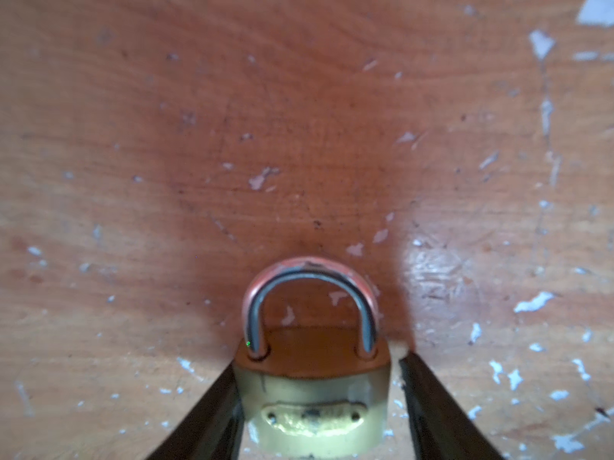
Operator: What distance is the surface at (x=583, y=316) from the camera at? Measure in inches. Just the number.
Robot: 3.2
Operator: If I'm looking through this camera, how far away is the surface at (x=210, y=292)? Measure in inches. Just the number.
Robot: 3.4
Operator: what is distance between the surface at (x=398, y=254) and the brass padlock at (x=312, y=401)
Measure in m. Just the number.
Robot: 0.046
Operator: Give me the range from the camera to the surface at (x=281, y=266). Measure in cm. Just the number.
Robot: 7.7
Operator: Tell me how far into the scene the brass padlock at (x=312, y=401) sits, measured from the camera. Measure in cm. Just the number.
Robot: 7.5
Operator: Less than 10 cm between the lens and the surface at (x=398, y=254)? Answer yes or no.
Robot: yes
